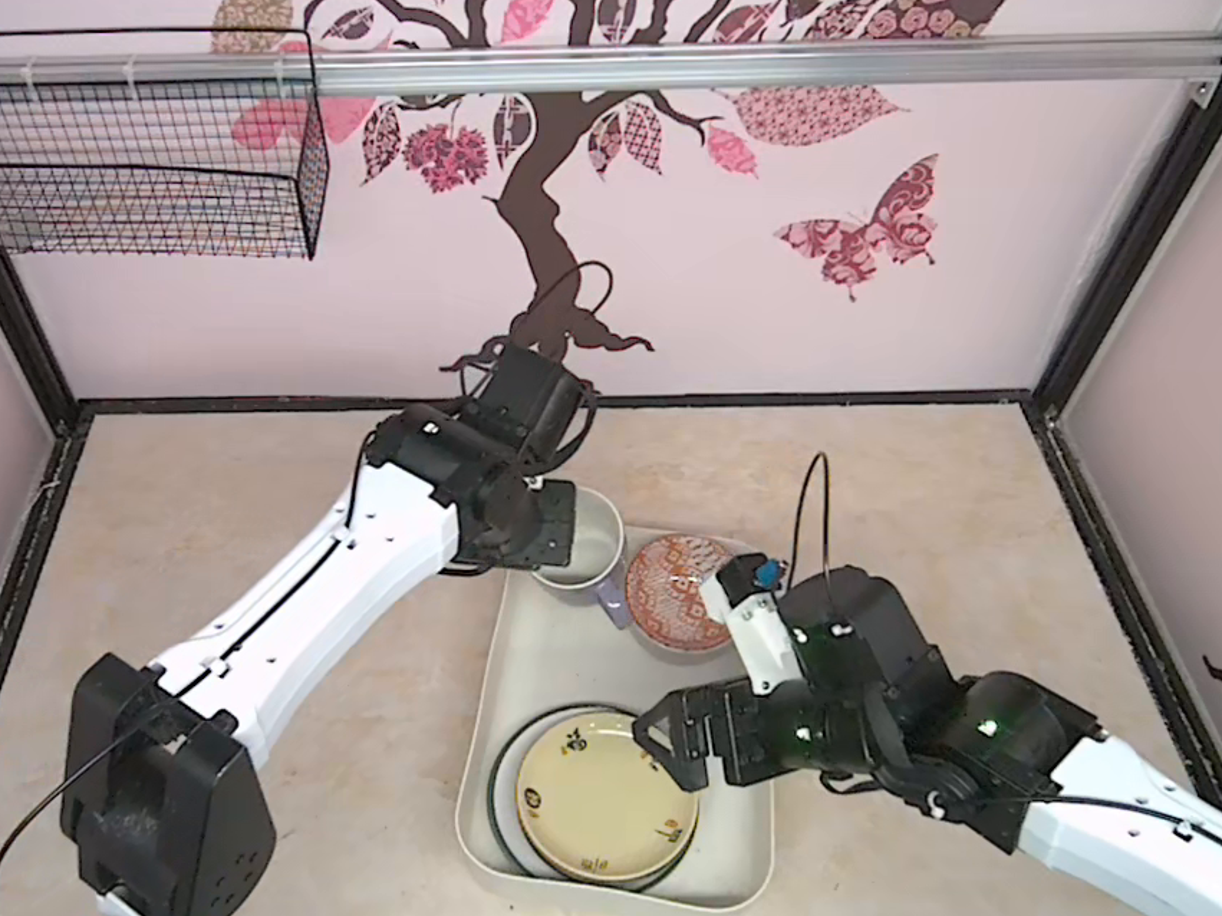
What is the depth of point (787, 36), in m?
0.946
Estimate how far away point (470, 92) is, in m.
0.980
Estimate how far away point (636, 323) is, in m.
1.234
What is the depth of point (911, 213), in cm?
110.7
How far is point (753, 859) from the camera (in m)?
0.879
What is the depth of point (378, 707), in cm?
97.9
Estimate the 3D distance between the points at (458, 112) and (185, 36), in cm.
25.3
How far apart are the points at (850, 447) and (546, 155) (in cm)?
47.8
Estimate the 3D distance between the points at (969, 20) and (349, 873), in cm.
93.8
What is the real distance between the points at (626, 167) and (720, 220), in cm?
12.0
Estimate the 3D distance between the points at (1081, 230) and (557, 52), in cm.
61.7
